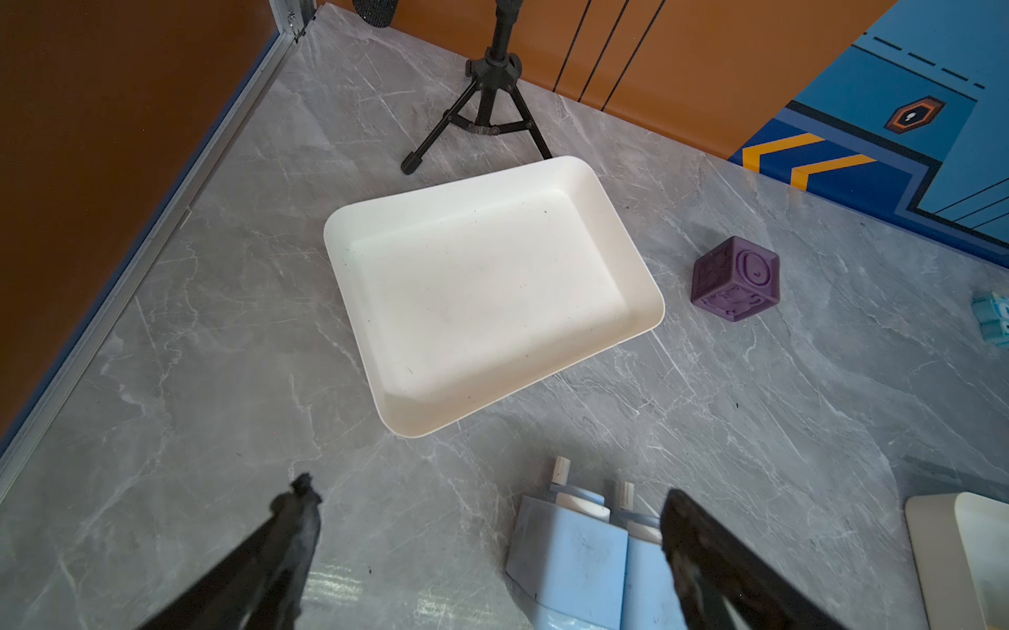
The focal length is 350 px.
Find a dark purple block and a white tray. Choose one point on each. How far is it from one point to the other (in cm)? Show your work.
Dark purple block: at (733, 290), depth ≈ 35.5 cm
White tray: at (495, 281), depth ≈ 34.8 cm
Difference in the image plane ≈ 24.0 cm
Depth difference = 35.5 − 34.8 = 0.7 cm
Straight-line distance = √(difference in the image plane² + depth difference²) = √(24.0² + 0.7²) = 24.0 cm
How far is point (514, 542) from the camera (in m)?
0.265
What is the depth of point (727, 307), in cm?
38.0
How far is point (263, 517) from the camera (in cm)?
24.8
